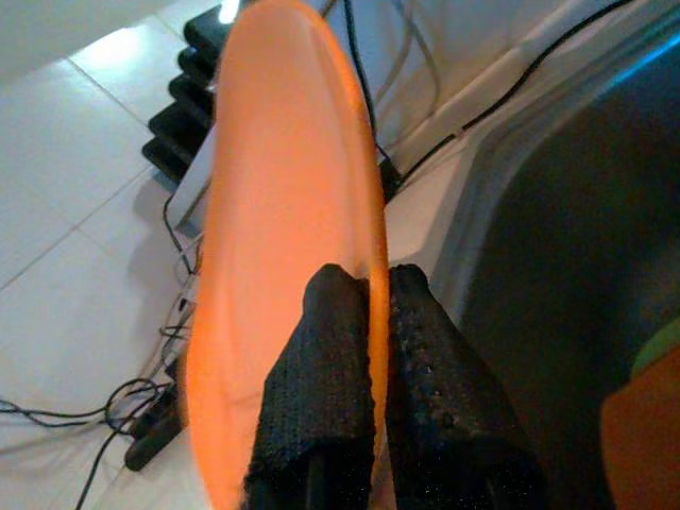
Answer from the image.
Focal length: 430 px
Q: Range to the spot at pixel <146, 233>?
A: around 33.0in
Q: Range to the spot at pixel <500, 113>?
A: around 16.3in
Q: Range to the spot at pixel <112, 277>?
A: around 30.8in
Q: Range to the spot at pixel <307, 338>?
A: around 2.7in
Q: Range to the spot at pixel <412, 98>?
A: around 18.7in
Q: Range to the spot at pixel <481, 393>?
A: around 2.4in
